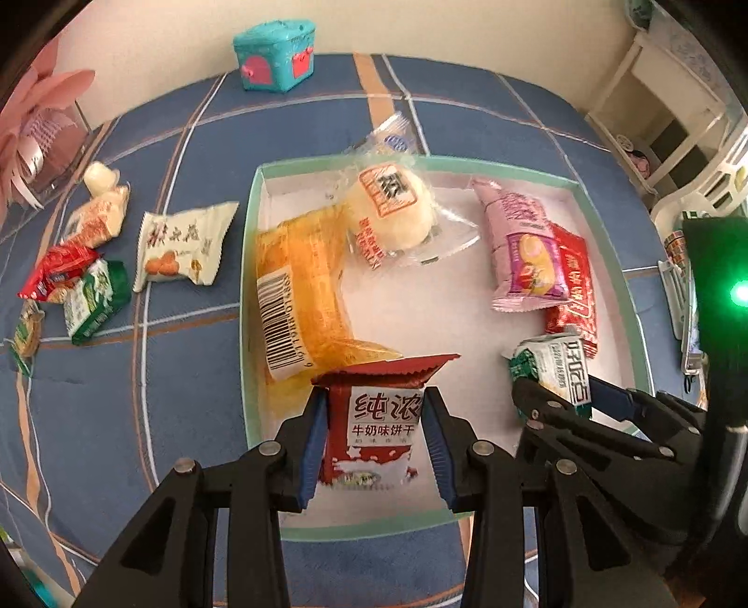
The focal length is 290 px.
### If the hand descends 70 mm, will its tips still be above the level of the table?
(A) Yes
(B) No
B

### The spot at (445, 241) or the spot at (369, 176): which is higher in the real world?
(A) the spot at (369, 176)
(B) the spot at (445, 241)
A

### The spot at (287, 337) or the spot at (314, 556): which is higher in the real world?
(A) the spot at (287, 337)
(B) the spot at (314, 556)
A

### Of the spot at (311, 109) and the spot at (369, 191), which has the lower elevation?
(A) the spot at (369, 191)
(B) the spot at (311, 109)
B

